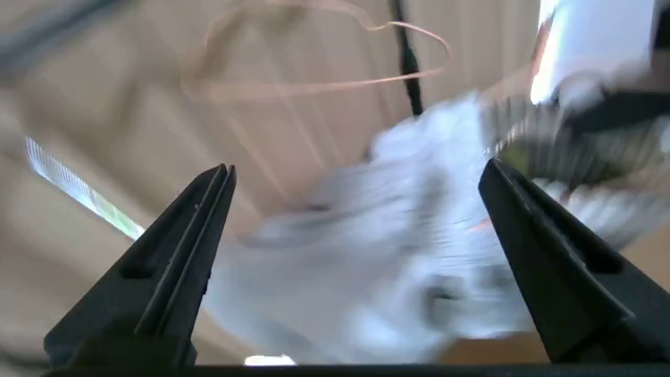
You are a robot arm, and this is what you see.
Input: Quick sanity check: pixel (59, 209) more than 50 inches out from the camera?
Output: no
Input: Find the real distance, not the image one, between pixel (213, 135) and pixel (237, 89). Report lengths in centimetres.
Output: 9.8 centimetres
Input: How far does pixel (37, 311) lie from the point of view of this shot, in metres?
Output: 0.585 metres
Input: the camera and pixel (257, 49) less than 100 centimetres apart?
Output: yes
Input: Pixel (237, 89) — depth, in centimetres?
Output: 64.0 centimetres
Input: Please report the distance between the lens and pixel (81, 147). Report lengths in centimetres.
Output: 51.3 centimetres
